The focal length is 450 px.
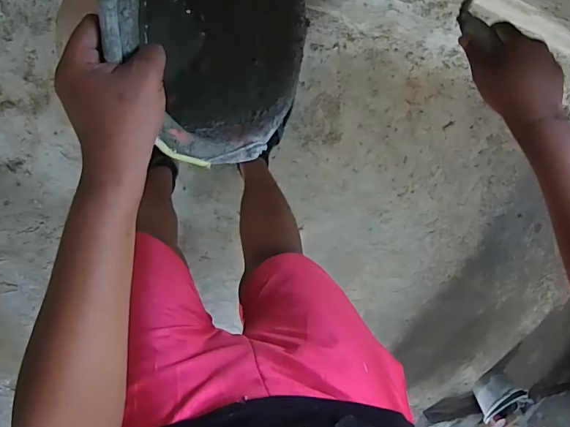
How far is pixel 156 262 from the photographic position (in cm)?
63.9

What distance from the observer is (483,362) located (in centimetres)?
205.5

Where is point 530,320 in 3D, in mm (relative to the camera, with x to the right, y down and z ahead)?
(1251, 582, 2048)

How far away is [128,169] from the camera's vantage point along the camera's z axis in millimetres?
297

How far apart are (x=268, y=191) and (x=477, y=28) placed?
623 mm

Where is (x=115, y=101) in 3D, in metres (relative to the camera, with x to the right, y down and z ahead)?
(-0.114, -0.071, 0.278)

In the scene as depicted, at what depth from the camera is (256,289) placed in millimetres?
737

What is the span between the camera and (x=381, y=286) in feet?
5.114

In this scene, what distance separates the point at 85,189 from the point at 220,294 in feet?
3.773

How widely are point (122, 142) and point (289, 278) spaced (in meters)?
0.480

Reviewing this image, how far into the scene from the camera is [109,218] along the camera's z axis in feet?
0.966

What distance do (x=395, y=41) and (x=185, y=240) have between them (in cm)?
82.3

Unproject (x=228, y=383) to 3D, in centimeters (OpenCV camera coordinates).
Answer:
(-6.7, 19.3, 48.3)

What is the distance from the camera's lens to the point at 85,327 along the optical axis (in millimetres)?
288

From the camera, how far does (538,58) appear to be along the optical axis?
390 millimetres

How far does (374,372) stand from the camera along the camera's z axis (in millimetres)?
551
